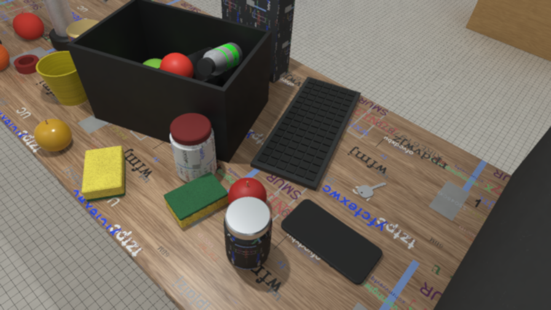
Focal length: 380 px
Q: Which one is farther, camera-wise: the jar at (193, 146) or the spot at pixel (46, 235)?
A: The spot at pixel (46, 235).
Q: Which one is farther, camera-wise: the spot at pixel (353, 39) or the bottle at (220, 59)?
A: The spot at pixel (353, 39).
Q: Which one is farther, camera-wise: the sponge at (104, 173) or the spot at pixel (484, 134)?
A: The spot at pixel (484, 134).
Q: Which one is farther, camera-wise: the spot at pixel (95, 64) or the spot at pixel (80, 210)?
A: The spot at pixel (80, 210).
